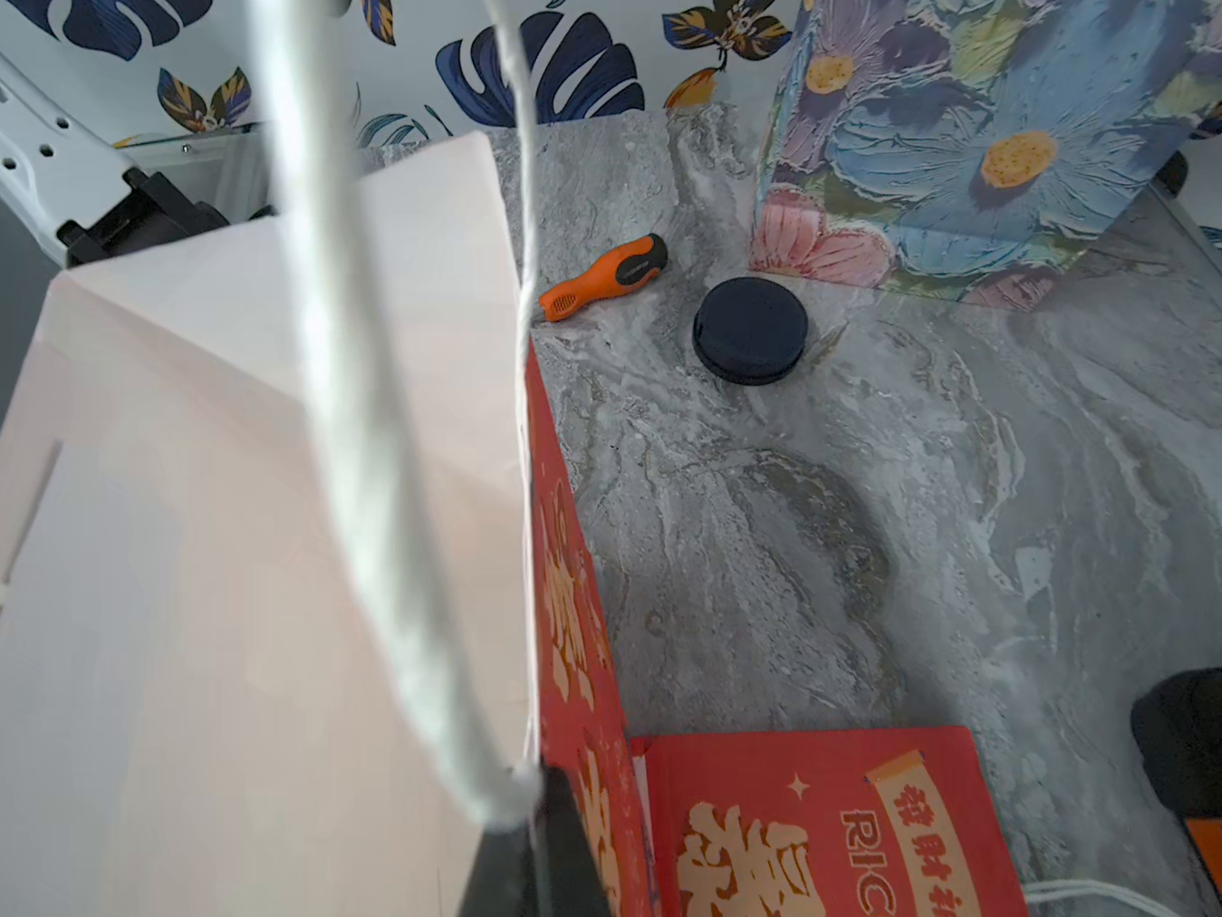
Q1. Would a 20 cm slot accommodate the dark round lid widthwise?
A. No B. Yes
A1. B.

Q2. Estimate depth: the orange-handled screwdriver.
A. 48 cm B. 73 cm
A2. A.

